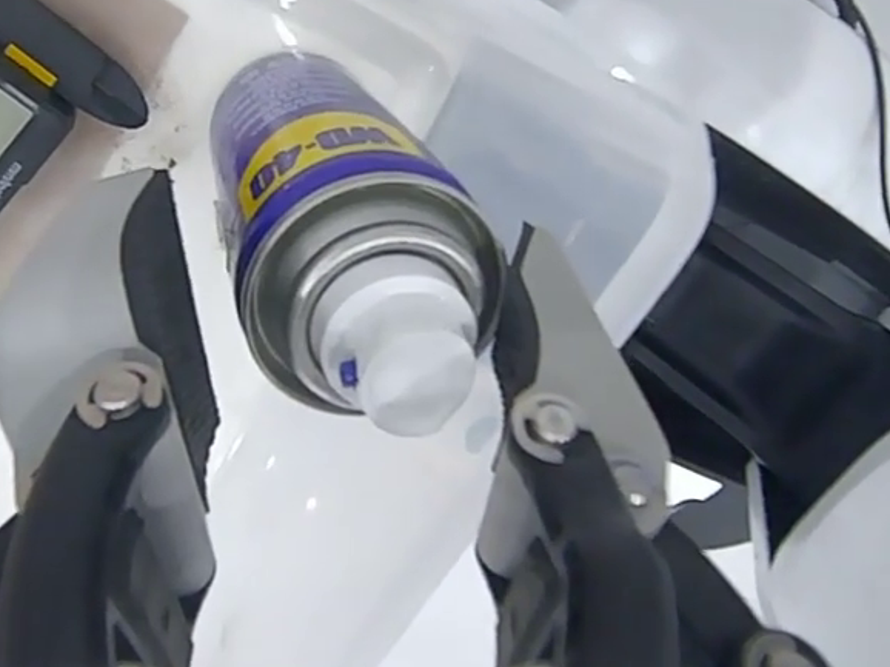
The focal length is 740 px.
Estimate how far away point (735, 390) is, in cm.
74.9
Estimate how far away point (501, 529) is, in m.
0.093
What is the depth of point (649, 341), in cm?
79.1
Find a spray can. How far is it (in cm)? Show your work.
Pixel: (365, 261)
Endpoints: (248, 341), (432, 157)
Apparent span = √((432 − 248)² + (341 − 157)²) = 260 px
Physical span ≈ 4.0 cm
Distance from the camera = focal length × physical span ÷ apparent span = 740 × 4.0 ÷ 260 = 11.4 cm
